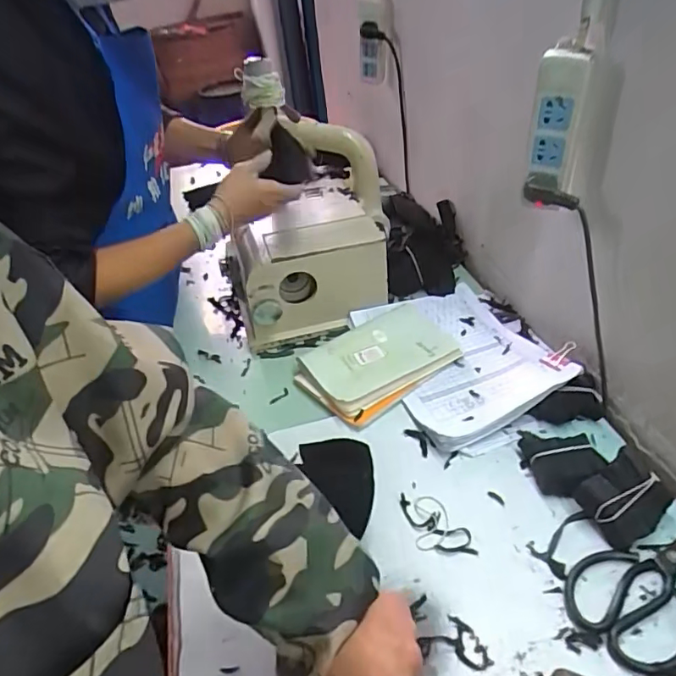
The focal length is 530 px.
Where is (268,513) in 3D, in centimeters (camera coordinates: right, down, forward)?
(-4.7, 11.9, 35.7)

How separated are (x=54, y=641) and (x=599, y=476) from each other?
0.521m

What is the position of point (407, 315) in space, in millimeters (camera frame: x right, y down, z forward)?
(112, -36, 856)

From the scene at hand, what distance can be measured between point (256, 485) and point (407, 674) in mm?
168

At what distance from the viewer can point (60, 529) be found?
0.199 metres

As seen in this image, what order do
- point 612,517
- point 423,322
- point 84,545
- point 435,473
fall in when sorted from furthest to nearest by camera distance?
1. point 423,322
2. point 435,473
3. point 612,517
4. point 84,545

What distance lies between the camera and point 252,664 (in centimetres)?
47.6

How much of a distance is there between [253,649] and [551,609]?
279 millimetres

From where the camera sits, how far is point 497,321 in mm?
842

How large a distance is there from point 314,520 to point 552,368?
17.49 inches

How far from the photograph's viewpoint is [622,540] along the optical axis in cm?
52.3

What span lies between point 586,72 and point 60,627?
633 millimetres

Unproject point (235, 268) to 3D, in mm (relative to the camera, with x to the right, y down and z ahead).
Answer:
(-204, -137, 1046)

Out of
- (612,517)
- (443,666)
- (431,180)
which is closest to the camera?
(443,666)

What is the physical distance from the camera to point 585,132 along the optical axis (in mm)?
575

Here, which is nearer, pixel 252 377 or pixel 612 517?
pixel 612 517

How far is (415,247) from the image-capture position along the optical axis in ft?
3.459

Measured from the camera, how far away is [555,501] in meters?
0.582

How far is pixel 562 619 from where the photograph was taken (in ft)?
1.596

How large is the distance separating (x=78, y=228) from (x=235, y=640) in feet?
1.616

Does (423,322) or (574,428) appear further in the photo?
(423,322)

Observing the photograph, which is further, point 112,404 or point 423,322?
point 423,322

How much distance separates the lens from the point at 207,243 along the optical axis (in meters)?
0.704
